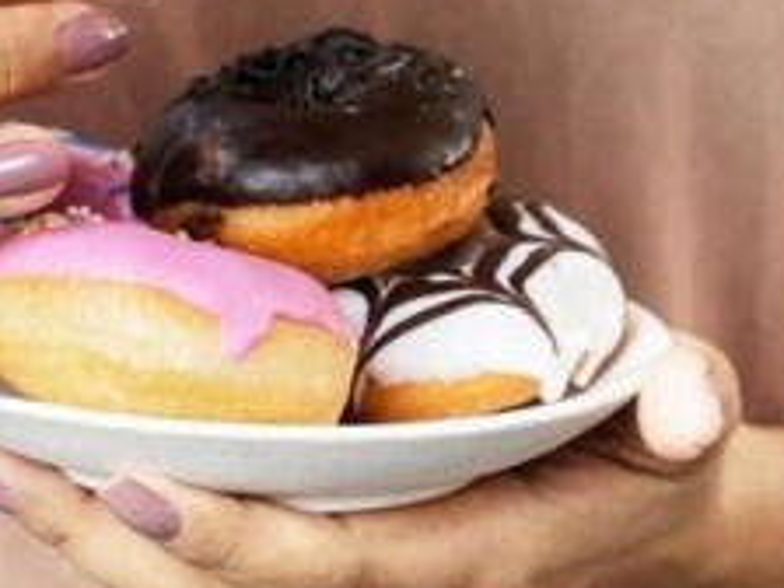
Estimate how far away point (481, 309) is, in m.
0.74
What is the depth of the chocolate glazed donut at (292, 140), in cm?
75.3
